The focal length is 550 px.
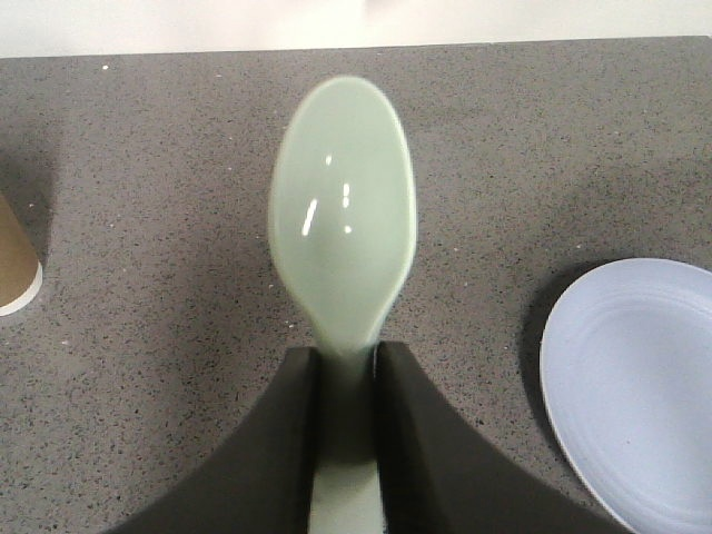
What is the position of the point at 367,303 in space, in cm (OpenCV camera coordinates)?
(0.5, 1.2, 11.7)

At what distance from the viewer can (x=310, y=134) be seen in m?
0.122

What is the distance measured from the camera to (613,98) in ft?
1.940

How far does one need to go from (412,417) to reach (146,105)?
1.687 ft

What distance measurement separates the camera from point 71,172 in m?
0.484

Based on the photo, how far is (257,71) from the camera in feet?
1.864

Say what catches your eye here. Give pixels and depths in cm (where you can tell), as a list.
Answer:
- spoon [343,213]: 11.9 cm
- cup [13,268]

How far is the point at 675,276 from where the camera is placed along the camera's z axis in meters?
0.450

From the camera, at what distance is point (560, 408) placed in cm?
39.0

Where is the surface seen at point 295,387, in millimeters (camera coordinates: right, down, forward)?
(-9, 25, 96)

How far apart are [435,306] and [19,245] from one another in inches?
12.25

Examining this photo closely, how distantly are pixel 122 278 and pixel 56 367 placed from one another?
0.079 meters

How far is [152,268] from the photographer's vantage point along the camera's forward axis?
44.4cm

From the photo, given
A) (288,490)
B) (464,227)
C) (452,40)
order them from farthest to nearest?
(452,40) > (464,227) > (288,490)

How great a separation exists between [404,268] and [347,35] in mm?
513

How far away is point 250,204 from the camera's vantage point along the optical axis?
0.483m

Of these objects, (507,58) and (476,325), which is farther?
(507,58)
